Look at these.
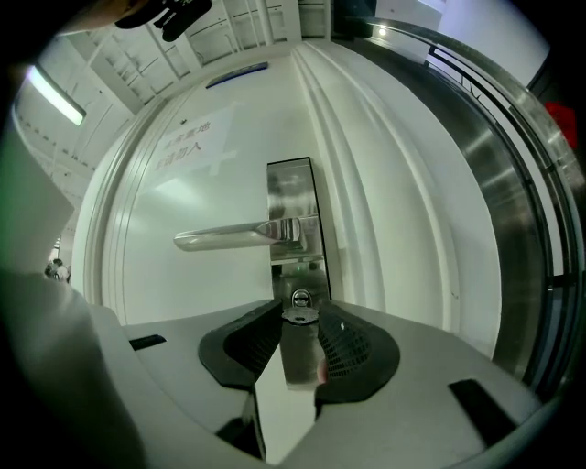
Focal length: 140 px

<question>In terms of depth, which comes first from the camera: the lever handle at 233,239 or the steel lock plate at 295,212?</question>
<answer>lever handle</answer>
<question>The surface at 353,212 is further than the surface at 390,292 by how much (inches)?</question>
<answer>1.2</answer>
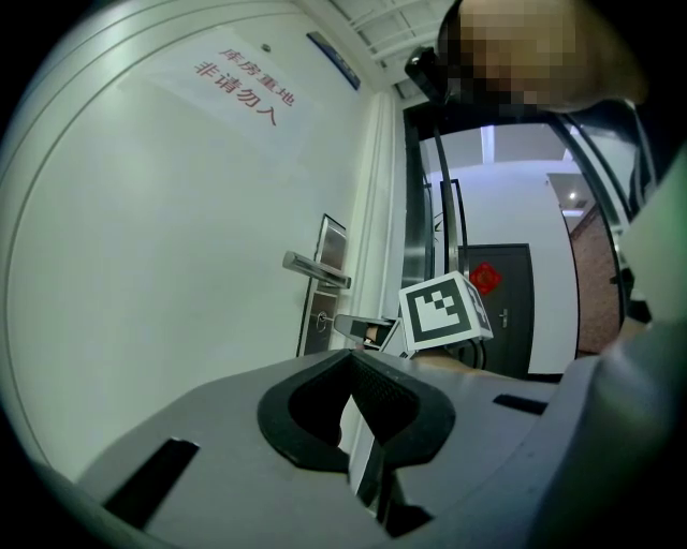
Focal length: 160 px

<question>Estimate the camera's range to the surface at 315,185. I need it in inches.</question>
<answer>11.7</answer>
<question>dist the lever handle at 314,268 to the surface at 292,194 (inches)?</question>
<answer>5.7</answer>
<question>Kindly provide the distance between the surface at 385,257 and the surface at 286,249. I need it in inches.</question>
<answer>10.1</answer>
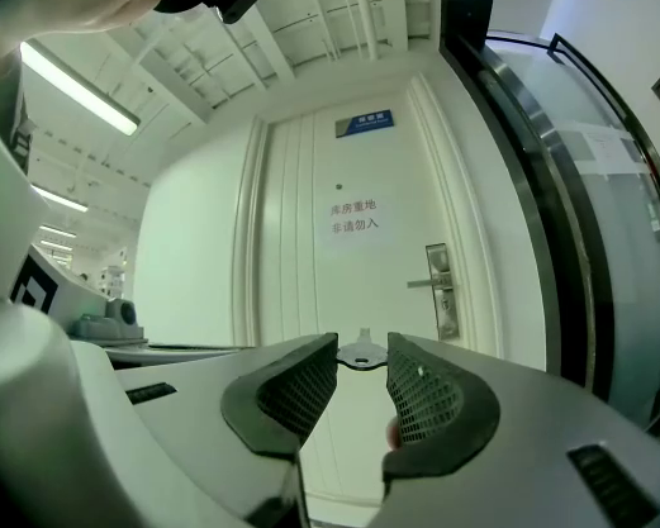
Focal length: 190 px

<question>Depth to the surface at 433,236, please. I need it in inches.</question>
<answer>23.9</answer>
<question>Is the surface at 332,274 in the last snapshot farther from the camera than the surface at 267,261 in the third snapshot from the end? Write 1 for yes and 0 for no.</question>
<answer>1</answer>
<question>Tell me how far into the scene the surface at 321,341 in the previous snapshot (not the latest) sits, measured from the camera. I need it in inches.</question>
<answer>11.7</answer>
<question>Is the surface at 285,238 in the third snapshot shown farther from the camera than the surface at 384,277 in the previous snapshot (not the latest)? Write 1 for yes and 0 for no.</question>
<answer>1</answer>
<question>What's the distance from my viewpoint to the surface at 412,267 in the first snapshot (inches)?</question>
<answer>4.2</answer>
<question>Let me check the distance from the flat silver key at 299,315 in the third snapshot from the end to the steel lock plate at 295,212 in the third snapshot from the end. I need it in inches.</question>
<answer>4.7</answer>
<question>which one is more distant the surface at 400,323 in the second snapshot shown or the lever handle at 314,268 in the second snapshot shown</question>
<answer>lever handle at 314,268 in the second snapshot shown</answer>
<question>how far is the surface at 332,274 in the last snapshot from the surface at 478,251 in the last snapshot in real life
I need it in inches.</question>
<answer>20.2</answer>
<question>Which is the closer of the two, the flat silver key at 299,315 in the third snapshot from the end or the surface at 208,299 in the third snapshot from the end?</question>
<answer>flat silver key at 299,315 in the third snapshot from the end</answer>
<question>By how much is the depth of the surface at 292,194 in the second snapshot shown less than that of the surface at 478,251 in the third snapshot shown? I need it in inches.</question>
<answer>9.7</answer>
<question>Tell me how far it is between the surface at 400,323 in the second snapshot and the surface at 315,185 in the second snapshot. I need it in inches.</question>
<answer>11.4</answer>
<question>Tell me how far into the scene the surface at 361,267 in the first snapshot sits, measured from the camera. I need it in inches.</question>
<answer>5.1</answer>
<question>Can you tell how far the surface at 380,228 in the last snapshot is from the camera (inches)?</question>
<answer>26.8</answer>
